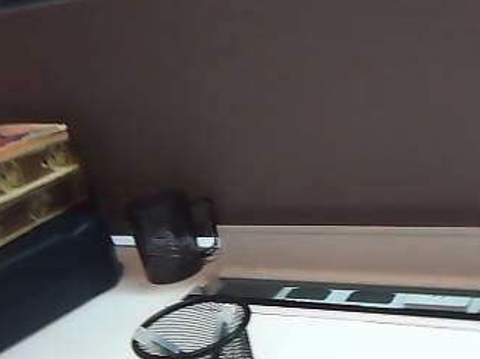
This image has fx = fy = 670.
true width of the dark mug located at (166, 232) (centimetres): 10.1
